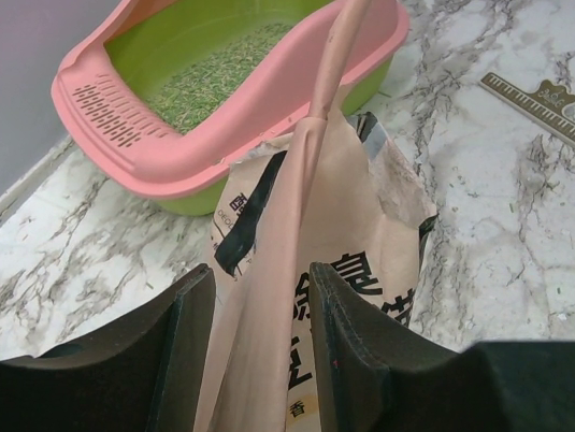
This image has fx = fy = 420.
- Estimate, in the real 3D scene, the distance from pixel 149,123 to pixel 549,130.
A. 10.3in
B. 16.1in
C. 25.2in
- B. 16.1in
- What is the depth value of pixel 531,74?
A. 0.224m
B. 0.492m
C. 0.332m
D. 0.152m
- B. 0.492m
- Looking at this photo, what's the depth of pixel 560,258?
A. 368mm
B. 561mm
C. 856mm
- A. 368mm
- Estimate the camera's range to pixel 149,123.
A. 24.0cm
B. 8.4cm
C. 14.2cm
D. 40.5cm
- D. 40.5cm
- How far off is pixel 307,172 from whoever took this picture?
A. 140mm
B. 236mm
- A. 140mm
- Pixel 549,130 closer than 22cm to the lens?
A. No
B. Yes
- A. No
